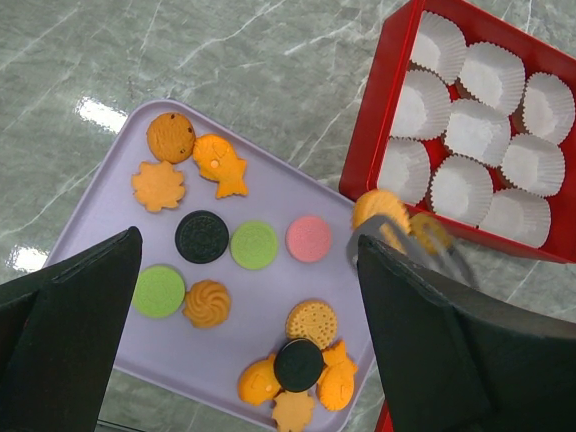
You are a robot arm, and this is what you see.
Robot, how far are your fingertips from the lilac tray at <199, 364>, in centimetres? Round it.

24 cm from the fingertips.

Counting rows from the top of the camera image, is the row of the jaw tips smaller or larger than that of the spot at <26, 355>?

The row number is smaller for the jaw tips.

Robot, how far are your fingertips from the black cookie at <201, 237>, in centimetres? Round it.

19 cm from the fingertips.

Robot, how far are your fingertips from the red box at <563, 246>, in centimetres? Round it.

41 cm from the fingertips.

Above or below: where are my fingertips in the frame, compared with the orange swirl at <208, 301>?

The fingertips appear above the orange swirl at <208, 301> in the frame.

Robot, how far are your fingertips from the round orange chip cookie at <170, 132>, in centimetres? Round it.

21 cm from the fingertips.

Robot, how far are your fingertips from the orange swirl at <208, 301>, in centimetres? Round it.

21 cm from the fingertips.

